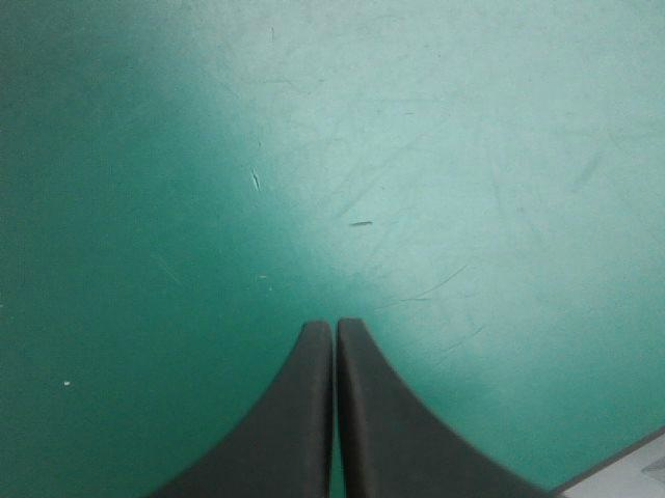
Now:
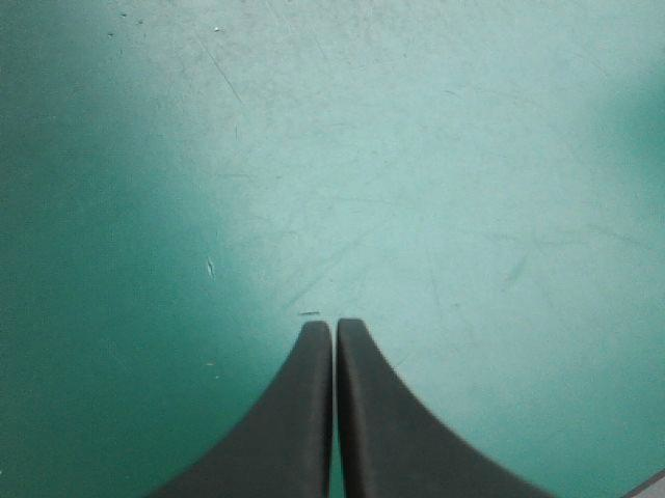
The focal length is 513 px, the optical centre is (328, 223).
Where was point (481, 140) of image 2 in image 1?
[549, 24]
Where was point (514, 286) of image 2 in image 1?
[586, 186]
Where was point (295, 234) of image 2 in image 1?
[343, 141]
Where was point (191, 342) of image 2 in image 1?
[242, 256]
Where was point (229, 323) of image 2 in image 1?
[278, 235]
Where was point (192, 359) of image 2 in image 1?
[244, 272]
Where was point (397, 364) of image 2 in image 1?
[456, 272]
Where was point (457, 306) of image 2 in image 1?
[522, 210]
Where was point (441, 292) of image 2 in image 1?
[503, 195]
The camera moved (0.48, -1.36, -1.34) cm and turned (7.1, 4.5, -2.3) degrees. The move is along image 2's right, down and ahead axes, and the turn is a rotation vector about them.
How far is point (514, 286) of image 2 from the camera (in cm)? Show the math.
Match in image 1: (586, 186)
Lens distortion: small
With the camera's turn undone = (586, 186) rotated by (-7.1, -4.5, 2.3) degrees = (537, 259)
Parallax in y = 259 - 286 = -27 px
Pixels from centre = 259 - 223 = 36 px
Depth = (focal length × move down - pixels from centre × move ahead) / parallax = (513 × (-1.36) - 36 × (-1.34)) / (-27) = (-697.68 - (-48.24)) / (-27) = -649.44 / (-27) = 24.1 cm
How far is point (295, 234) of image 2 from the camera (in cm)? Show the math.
Match in image 1: (343, 141)
Lens distortion: small
With the camera's turn undone = (343, 141) rotated by (-7.1, -4.5, 2.3) degrees = (305, 205)
Parallax in y = 205 - 234 = -29 px
Pixels from centre = 205 - 223 = -18 px
Depth = (focal length × move down - pixels from centre × move ahead) / parallax = (513 × (-1.36) - (-18) × (-1.34)) / (-29) = (-697.68 - 24.12) / (-29) = -721.8 / (-29) = 24.9 cm
